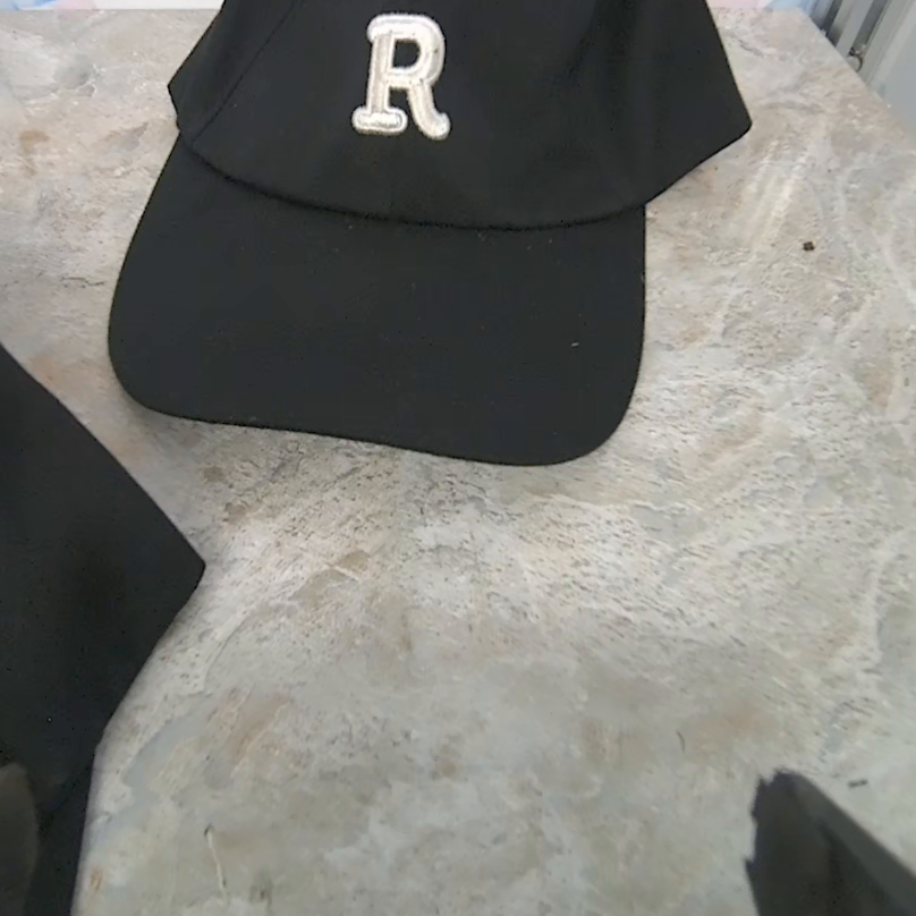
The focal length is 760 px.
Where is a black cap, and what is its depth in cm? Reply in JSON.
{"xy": [380, 277], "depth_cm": 22.9}
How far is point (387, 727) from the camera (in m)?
0.172
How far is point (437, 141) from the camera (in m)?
0.226
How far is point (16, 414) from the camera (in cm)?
16.5
